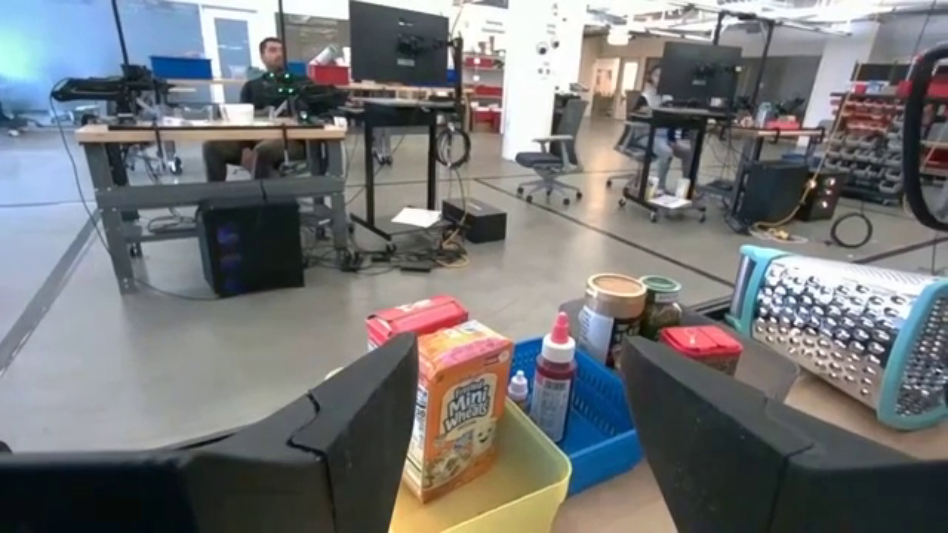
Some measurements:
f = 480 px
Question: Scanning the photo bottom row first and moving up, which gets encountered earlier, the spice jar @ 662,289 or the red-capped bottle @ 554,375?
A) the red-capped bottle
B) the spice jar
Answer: A

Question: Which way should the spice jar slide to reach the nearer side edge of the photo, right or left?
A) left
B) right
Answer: B

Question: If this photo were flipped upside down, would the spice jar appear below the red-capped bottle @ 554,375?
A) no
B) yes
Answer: B

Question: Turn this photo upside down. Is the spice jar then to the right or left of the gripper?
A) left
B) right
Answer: A

